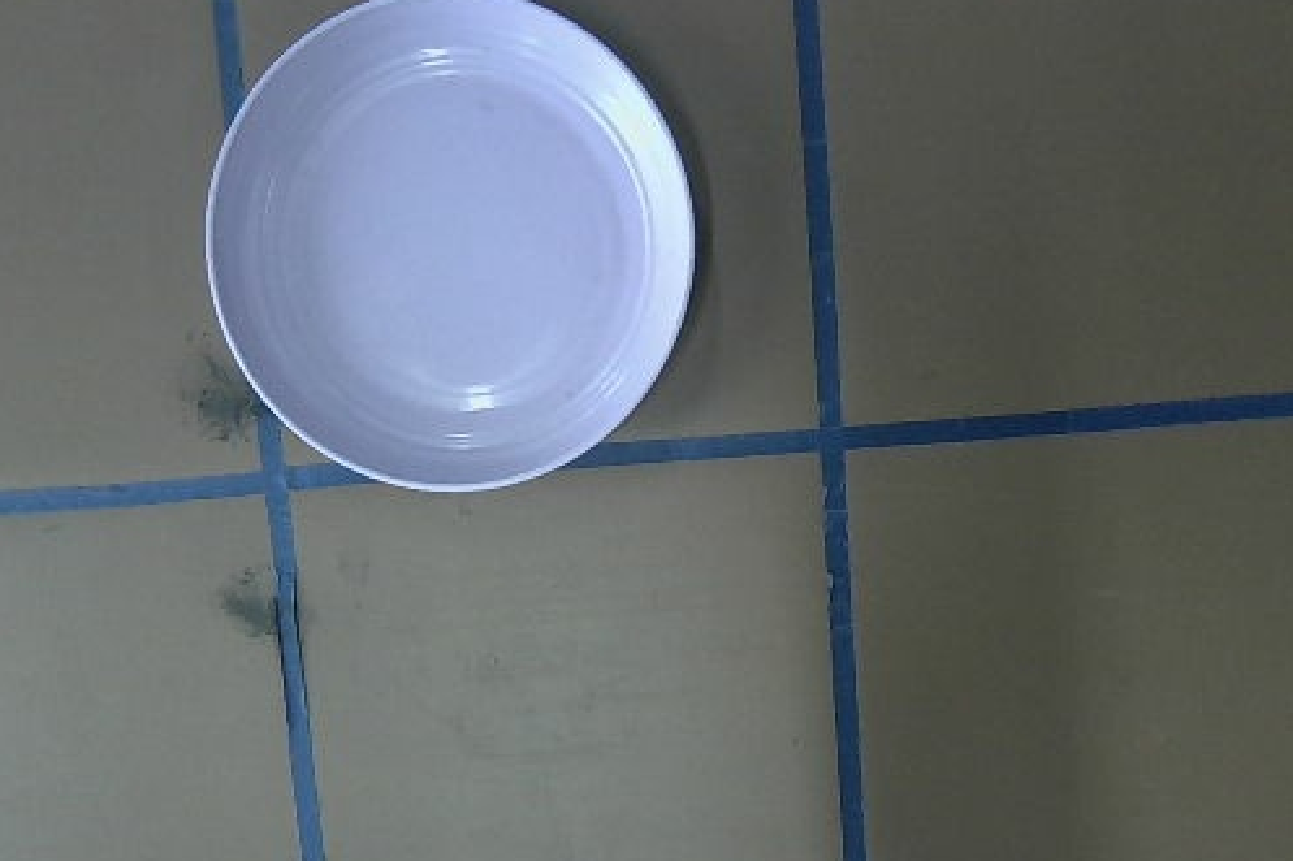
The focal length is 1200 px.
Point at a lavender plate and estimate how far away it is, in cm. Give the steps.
Pixel: (451, 235)
Opposite edges: (206, 240), (693, 240)
Apparent span = 693 - 206 = 487 px
Real span ≈ 19.7 cm
Distance from the camera = focal length · real span / apparent span = 1200 · 19.7 / 487 = 48.5 cm
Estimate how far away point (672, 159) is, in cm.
47.5
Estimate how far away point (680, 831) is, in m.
0.527
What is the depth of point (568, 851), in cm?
53.1
